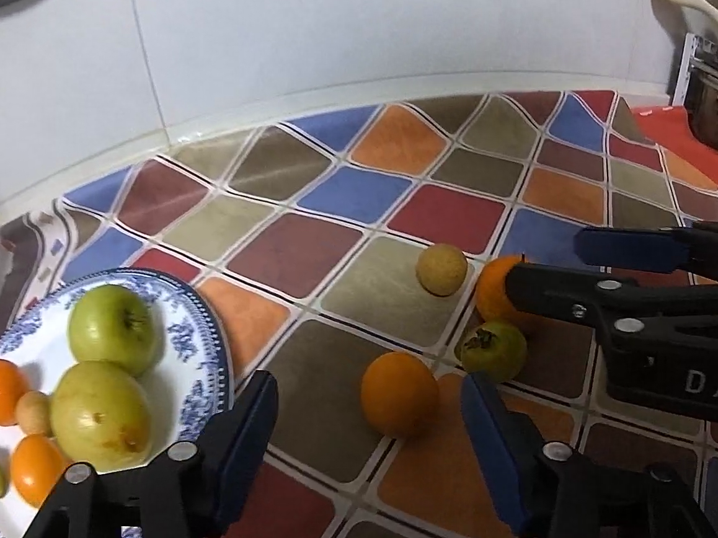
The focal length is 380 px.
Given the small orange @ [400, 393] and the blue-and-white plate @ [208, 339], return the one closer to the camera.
The small orange is closest.
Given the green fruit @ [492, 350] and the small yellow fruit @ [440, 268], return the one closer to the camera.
The green fruit is closest.
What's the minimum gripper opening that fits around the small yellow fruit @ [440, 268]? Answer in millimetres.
Approximately 27 mm.
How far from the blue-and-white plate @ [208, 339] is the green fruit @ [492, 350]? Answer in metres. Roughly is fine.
Best guess: 0.13 m.
